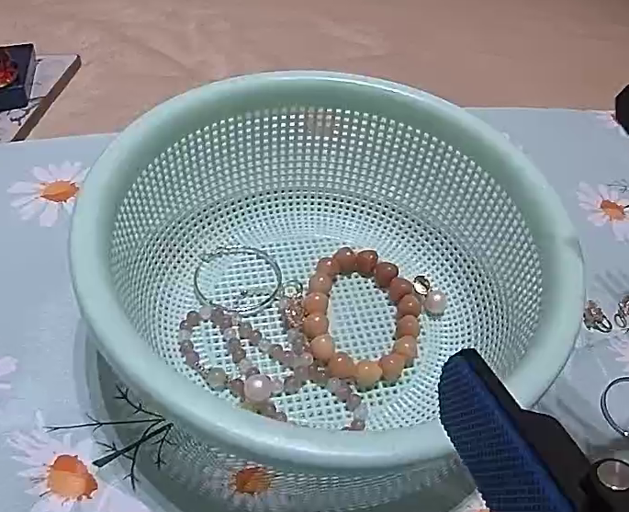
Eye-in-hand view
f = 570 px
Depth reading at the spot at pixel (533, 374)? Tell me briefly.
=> The camera is 18.0cm from the spot at pixel (533, 374).
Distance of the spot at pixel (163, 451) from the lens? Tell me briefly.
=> I'd estimate 22.3cm.
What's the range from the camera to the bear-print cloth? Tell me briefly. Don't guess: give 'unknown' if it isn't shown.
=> unknown
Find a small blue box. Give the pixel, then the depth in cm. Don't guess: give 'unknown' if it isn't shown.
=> (1, 100), 38.4cm
